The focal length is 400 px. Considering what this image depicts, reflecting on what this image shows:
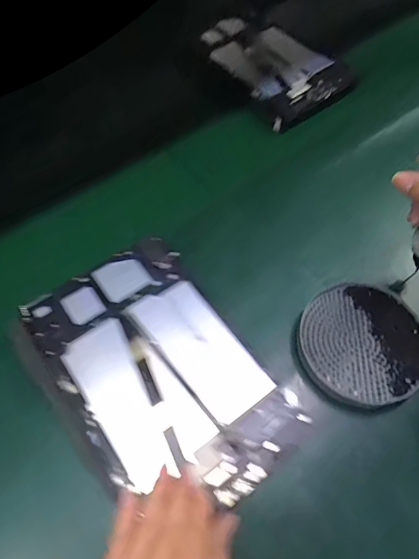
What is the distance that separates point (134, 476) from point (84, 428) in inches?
2.25

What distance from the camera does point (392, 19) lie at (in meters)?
1.21

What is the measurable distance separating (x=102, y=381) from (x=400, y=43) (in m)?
1.37

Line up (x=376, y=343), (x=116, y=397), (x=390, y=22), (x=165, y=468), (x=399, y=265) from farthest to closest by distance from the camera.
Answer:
(x=390, y=22) → (x=399, y=265) → (x=376, y=343) → (x=116, y=397) → (x=165, y=468)

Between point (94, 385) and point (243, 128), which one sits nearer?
point (94, 385)

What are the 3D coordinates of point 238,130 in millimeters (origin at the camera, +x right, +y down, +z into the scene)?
(39, -199, 538)

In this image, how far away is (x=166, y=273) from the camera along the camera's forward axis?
0.40 meters

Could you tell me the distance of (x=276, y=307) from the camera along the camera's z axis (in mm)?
539

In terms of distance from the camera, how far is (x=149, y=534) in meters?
0.26

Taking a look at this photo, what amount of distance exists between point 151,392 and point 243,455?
9.0cm

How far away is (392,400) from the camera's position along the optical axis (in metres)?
0.35

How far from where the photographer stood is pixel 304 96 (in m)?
0.53

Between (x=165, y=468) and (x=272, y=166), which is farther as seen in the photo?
(x=272, y=166)

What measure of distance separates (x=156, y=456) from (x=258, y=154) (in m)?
0.39

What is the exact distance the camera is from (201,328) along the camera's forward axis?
0.37 meters

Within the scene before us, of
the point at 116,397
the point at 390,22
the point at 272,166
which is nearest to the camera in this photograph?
the point at 116,397

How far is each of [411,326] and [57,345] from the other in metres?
0.32

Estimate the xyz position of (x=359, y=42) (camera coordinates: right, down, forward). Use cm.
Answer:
(50.7, -80.1, 136.4)

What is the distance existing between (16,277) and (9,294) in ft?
0.08

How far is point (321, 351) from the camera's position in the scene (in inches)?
14.59

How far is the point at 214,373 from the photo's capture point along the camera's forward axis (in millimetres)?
348

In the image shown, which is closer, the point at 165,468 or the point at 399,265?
the point at 165,468

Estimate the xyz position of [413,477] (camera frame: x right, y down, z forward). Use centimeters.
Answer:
(16.8, 16.3, 33.2)
